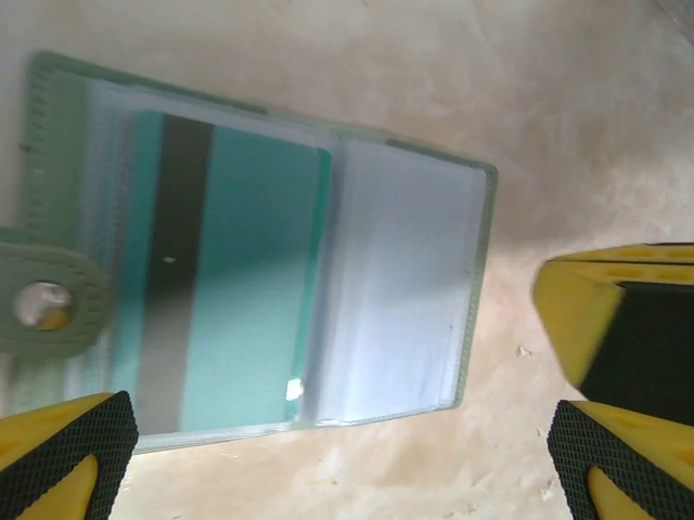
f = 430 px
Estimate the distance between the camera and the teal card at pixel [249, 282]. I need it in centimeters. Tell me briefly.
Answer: Roughly 12.8 cm from the viewpoint.
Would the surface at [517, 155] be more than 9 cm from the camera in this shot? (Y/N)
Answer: Y
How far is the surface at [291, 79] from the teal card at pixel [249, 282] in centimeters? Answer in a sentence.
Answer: My estimate is 6.3 cm.
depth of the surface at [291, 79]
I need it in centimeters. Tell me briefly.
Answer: Maybe 13.1 cm.
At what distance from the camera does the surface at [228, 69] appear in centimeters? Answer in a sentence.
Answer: It's about 12.2 cm away.
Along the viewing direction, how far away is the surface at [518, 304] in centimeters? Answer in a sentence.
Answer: I'd say 20.1 cm.
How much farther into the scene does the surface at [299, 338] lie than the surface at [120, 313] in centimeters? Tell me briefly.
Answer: Something like 2.8 cm.
